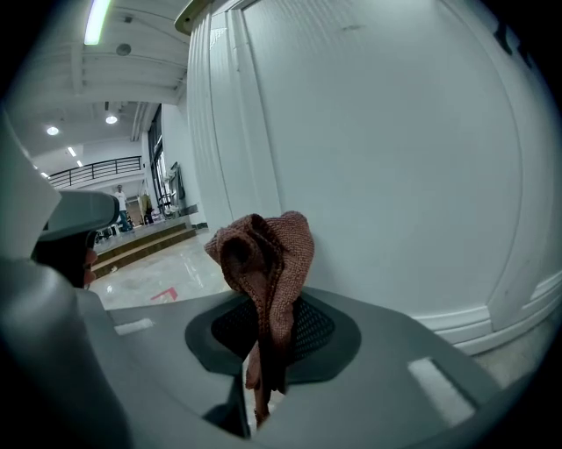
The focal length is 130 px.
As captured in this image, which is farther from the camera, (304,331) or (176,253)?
(176,253)

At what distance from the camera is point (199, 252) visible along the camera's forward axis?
0.988 metres

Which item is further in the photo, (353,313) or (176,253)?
(176,253)

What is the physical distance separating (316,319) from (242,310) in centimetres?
4.3

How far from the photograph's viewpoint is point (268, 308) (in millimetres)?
74

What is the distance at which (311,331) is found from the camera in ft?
0.217

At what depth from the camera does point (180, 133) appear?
6.207 feet

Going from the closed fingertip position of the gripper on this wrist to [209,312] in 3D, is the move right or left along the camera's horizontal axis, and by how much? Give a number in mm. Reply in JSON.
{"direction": "left", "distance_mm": 29}

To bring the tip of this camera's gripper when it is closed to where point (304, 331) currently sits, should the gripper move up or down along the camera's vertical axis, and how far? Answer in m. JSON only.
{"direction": "down", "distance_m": 0.021}

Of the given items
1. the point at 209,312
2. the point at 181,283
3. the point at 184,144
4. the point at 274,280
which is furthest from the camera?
the point at 184,144

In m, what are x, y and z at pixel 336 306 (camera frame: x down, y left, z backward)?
(0.050, -0.032, -0.065)

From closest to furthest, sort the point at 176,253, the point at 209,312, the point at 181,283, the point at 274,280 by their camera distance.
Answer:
the point at 209,312 → the point at 274,280 → the point at 181,283 → the point at 176,253

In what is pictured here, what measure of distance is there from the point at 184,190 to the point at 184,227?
88.1cm

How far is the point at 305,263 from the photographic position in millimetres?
77

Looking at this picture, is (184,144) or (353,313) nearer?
(353,313)

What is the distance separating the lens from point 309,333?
0.067m

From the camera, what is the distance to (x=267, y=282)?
7.6cm

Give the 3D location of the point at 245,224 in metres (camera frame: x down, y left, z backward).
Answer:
(0.003, 0.020, -0.076)

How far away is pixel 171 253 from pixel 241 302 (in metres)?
1.528

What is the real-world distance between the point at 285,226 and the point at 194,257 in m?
1.102

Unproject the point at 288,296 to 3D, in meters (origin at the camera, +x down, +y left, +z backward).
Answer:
(0.046, -0.005, -0.073)

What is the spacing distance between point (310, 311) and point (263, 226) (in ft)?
0.192

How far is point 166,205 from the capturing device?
2.850 metres

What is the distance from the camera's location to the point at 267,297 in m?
0.075

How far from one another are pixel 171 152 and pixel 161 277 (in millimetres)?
2923

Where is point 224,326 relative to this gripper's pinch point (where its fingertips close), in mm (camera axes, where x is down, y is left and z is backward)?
(3, 22, 51)

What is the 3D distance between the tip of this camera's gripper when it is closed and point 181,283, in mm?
763
